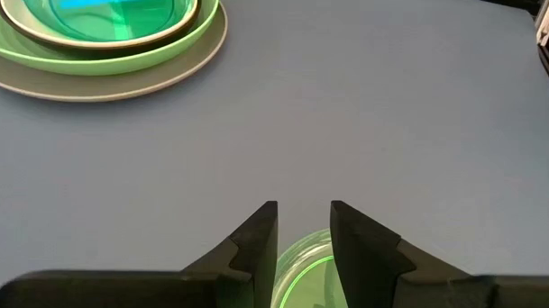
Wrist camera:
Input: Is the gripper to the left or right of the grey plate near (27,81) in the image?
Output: Right
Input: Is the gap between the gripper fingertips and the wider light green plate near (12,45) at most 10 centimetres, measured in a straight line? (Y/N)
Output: N
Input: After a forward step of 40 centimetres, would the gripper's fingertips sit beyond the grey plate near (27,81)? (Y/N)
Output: Y
